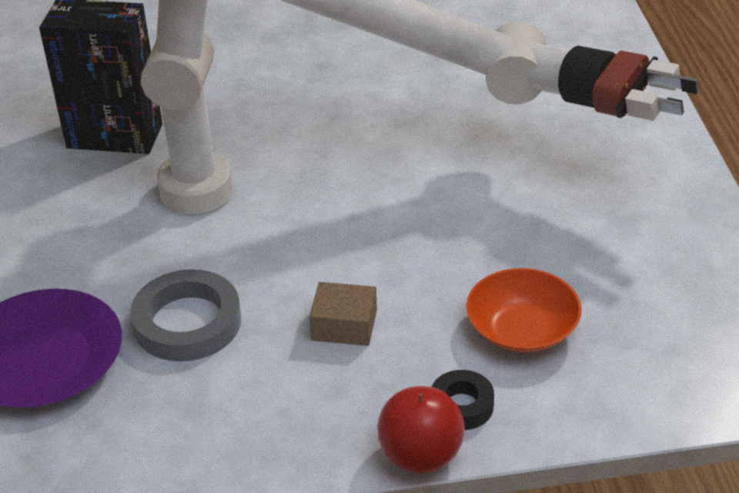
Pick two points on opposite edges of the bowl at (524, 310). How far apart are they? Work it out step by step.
Physical size: about 11.8 cm
Endpoints: (466, 310), (581, 310)
Size in pixels = 581 - 466 = 115 px
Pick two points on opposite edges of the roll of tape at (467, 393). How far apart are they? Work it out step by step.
Physical size: about 6.3 cm
Endpoints: (451, 371), (487, 420)
Size in pixels = sqrt((487 - 451)^2 + (420 - 371)^2) = 61 px
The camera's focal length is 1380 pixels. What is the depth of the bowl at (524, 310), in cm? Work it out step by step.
Distance from the camera = focal length * physical size / size in pixels = 1380 * 11.8 / 115 = 141.6 cm
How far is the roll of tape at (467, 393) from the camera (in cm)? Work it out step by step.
Distance from the camera = focal length * physical size / size in pixels = 1380 * 6.3 / 61 = 142.5 cm
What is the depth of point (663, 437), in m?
1.326
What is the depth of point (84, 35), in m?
1.582
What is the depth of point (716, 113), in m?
2.832
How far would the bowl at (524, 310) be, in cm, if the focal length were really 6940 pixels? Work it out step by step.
Distance from the camera = focal length * physical size / size in pixels = 6940 * 11.8 / 115 = 712.1 cm
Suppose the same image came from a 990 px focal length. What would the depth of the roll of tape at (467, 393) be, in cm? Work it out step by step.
Distance from the camera = focal length * physical size / size in pixels = 990 * 6.3 / 61 = 102.2 cm
